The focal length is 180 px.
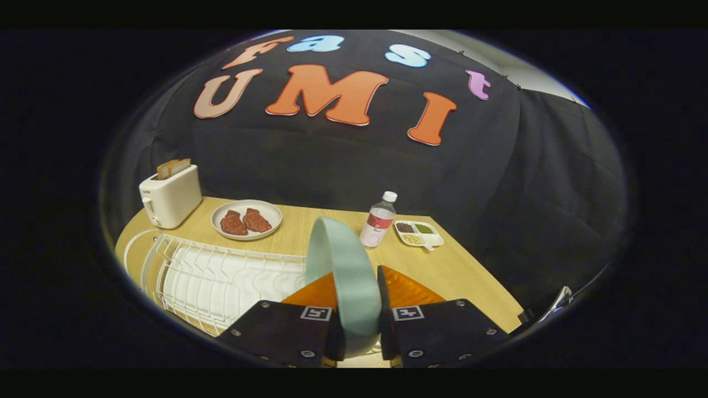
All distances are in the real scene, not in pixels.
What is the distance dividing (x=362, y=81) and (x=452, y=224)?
80.1cm

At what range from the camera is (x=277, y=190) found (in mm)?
574

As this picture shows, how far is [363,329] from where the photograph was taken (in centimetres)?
7.4

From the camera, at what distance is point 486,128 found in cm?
57.2

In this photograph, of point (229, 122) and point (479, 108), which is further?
point (479, 108)

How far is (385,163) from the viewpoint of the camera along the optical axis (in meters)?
0.598

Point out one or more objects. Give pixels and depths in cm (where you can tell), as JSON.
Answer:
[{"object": "white toaster", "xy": [170, 195]}, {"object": "pale green plate", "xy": [344, 271], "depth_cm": 9.7}, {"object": "small divided dish", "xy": [418, 234], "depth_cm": 54.8}, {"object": "water bottle", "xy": [379, 219]}, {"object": "white wire dish rack", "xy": [221, 279]}]

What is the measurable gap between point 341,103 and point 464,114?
48.4 cm

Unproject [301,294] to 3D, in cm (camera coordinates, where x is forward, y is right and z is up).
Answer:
(9.2, -3.4, -6.0)

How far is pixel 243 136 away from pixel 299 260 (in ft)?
1.561

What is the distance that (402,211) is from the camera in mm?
713

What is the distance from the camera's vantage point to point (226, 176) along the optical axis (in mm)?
508

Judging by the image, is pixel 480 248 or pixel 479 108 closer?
pixel 479 108

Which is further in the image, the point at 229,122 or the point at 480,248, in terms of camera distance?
the point at 480,248

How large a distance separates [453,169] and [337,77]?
1.921 ft

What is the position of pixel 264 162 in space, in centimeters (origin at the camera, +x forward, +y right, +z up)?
(51.8, -30.7, 16.2)

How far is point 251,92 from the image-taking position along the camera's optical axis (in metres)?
0.388

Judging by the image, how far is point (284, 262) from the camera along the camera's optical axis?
32.5cm
